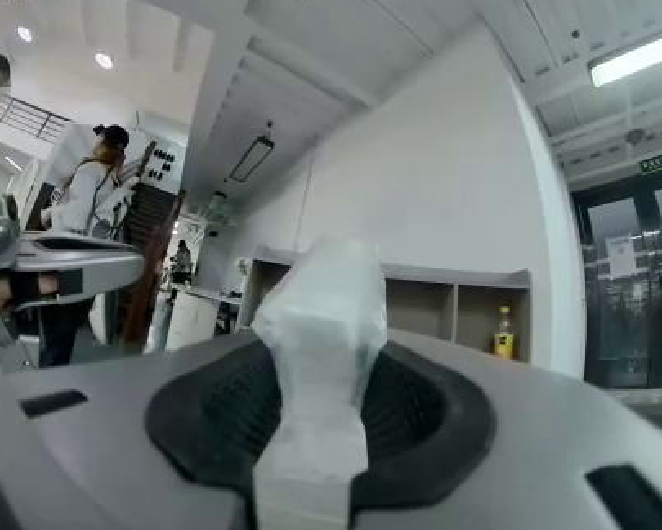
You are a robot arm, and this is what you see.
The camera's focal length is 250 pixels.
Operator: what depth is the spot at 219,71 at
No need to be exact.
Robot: 146 cm
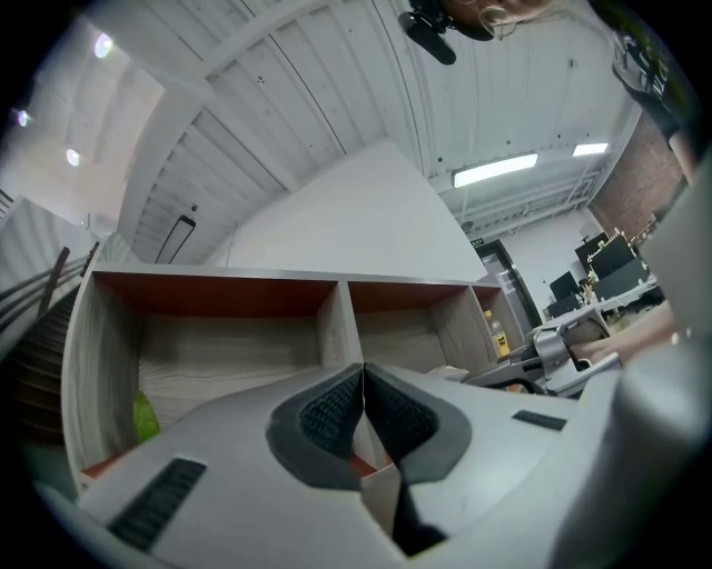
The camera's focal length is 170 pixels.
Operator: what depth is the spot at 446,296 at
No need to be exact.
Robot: 37 cm
